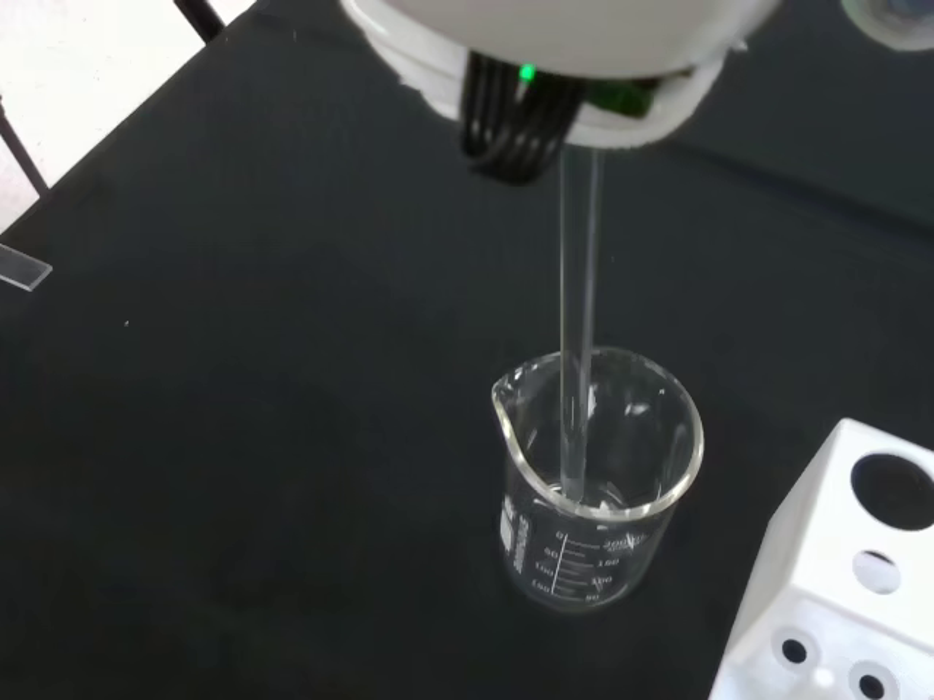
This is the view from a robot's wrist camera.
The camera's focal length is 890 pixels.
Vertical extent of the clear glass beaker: 99 mm
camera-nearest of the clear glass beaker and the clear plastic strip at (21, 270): the clear glass beaker
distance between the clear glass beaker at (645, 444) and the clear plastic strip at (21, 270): 340 mm
